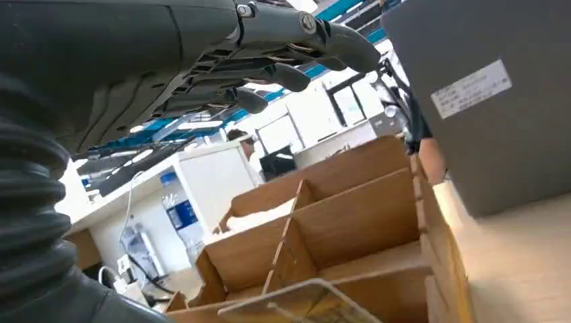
please estimate depth for the spot at pixel <394, 197>

9.0 inches.

how far away is the spot at pixel <224, 272> from the camera in this shot

12.0 inches.

What's the range from the camera to the spot at pixel <337, 161>?

11.3 inches.

If you stretched a string from the spot at pixel <224, 272> straight to the spot at pixel <337, 161>, how long would it be?

6.4 inches.

